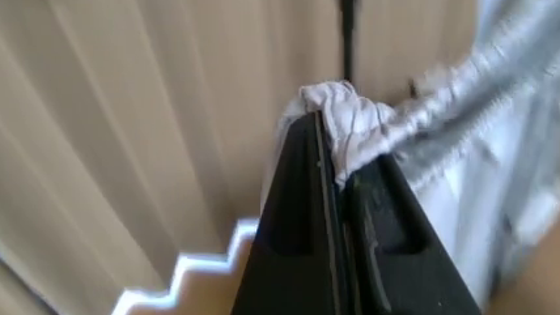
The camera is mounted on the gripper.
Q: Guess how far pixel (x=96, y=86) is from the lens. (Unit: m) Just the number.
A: 0.774
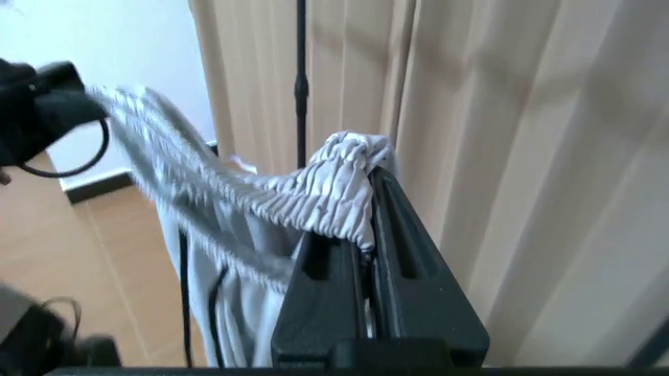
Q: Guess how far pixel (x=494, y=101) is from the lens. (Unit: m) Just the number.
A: 0.700
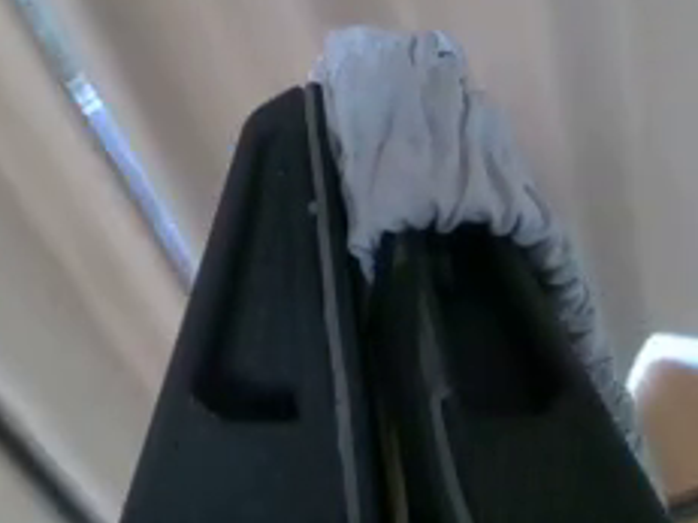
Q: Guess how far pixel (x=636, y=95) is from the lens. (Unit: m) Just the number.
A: 0.997
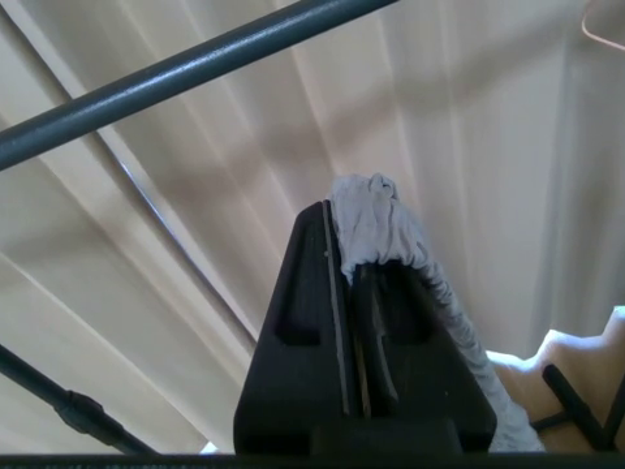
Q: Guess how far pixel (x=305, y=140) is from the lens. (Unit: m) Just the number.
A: 0.638
